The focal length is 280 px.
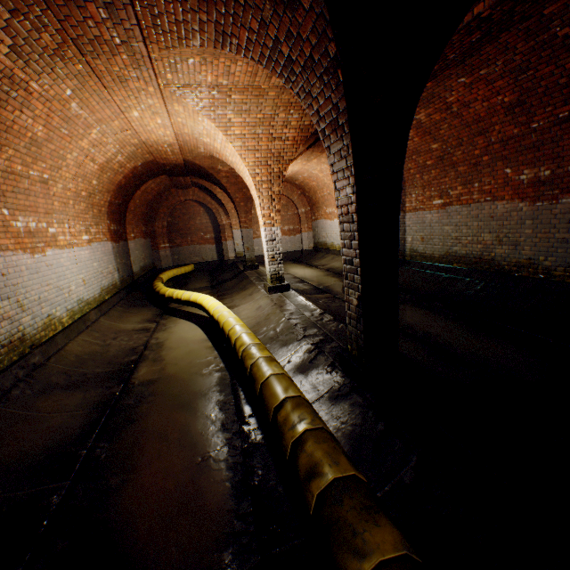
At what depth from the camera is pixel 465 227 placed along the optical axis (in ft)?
24.4

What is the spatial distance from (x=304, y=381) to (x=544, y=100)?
632 cm

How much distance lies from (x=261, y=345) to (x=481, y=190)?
6.54m

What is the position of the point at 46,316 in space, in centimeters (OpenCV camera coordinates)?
(-444, 59, 531)

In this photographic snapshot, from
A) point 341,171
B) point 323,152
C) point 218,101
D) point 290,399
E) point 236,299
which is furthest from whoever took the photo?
point 323,152

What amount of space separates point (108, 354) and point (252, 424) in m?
3.88

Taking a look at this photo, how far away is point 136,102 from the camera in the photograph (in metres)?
5.16

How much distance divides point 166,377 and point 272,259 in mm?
4091

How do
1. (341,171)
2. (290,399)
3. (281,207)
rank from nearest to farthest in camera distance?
(290,399) < (341,171) < (281,207)

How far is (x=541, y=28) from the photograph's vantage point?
4.12 metres

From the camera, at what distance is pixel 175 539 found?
2.26 meters

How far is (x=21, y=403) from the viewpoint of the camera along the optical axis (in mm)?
3789

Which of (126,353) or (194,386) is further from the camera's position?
(126,353)

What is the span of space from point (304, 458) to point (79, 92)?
20.1 ft

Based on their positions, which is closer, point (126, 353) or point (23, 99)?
point (23, 99)

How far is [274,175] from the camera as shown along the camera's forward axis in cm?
720

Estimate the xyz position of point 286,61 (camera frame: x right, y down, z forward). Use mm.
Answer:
(13, -2261, 2877)

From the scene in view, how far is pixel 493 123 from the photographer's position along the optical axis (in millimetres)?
5898

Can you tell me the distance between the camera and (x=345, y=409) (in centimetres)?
300

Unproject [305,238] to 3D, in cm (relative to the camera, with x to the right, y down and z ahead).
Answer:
(128, -298, 1814)

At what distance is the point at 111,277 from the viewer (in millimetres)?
9008

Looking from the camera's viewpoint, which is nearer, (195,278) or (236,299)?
(236,299)

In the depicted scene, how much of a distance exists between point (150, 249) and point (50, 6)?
13725 mm
